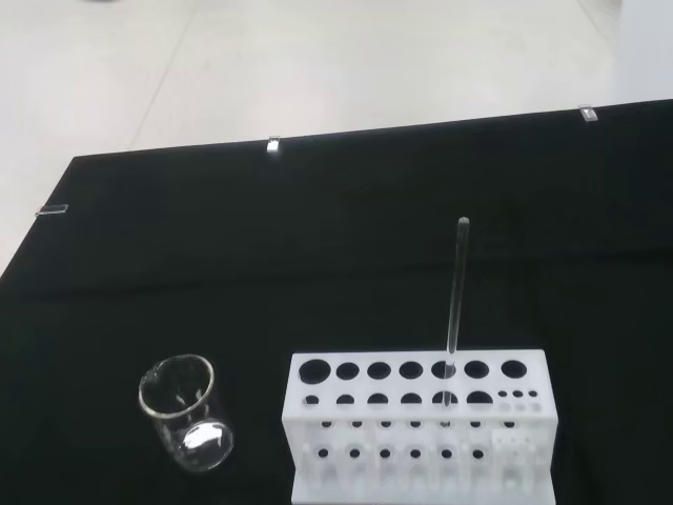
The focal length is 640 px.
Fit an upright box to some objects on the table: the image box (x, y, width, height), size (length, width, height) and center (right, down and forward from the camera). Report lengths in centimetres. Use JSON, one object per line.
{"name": "clear glass beaker", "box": [139, 355, 94, 117], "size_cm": [6.6, 6.6, 9.8], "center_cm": [-13.8, 15.5, 61.1]}

